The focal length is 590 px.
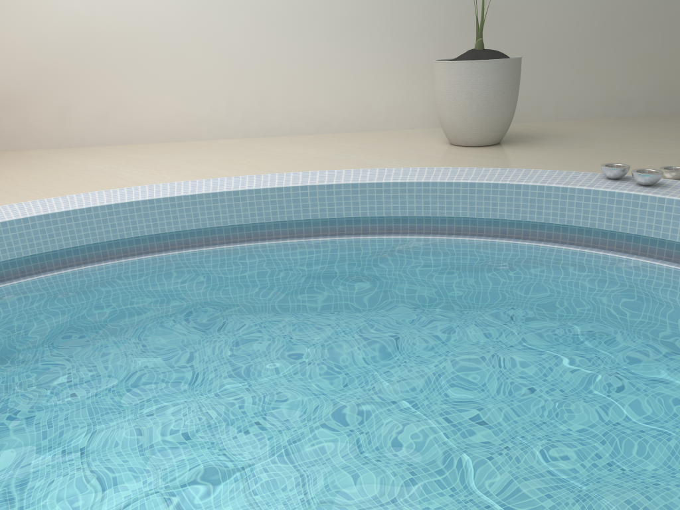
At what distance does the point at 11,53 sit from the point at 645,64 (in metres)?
5.78

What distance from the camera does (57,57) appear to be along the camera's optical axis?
5.32m

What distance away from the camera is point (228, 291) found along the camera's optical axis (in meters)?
2.79

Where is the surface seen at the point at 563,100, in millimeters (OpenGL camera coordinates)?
(2097, 1449, -5527)

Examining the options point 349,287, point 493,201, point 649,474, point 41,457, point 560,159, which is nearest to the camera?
point 649,474

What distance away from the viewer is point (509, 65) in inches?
168

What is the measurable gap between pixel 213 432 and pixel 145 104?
4.41 m

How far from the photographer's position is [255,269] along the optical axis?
305 cm

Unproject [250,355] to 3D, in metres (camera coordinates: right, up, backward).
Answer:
(-0.34, -0.38, -2.21)

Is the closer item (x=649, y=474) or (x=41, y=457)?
(x=649, y=474)

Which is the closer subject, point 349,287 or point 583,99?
point 349,287

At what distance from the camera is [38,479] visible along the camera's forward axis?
1.62 meters

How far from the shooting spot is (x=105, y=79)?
539cm

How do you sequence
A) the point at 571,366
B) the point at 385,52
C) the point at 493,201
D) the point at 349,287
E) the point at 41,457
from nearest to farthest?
1. the point at 41,457
2. the point at 571,366
3. the point at 349,287
4. the point at 493,201
5. the point at 385,52

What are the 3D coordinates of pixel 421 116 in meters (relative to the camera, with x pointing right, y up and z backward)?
(0.77, 1.31, -5.56)

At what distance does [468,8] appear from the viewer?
206 inches

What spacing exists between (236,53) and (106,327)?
3545mm

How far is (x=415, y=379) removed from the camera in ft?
6.56

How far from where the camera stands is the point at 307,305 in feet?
8.55

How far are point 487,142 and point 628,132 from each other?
127 cm

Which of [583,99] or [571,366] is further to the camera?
[583,99]

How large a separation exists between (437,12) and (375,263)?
3.19 m

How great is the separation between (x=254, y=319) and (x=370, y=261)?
0.82m
